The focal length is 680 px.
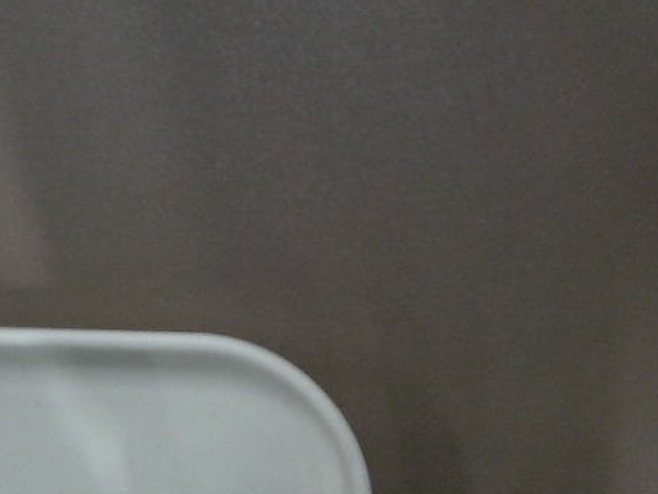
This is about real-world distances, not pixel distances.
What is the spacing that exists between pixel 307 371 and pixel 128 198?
0.171 feet

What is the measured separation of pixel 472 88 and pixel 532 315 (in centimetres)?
4.7

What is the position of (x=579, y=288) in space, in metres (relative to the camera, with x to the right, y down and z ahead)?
(0.050, 0.008, 0.139)

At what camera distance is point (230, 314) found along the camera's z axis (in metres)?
0.141

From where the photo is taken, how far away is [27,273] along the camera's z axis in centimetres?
14.1

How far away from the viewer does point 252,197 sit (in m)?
0.139

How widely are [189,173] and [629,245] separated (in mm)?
89

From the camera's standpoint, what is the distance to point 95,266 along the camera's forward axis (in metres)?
0.141

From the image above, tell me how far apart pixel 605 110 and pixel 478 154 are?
2.5cm

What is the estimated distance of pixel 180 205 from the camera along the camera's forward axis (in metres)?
0.139

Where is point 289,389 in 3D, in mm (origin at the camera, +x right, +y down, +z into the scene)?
(-8, 30, 141)

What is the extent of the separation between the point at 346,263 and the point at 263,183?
0.024 meters

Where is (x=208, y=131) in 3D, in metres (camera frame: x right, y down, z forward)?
(-0.025, -0.024, 0.138)

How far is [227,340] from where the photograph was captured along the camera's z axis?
14.1 centimetres

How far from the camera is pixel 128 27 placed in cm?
13.7

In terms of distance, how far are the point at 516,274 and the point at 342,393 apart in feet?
0.141

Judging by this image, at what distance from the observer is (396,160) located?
13.8 cm

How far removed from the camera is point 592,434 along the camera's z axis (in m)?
0.141
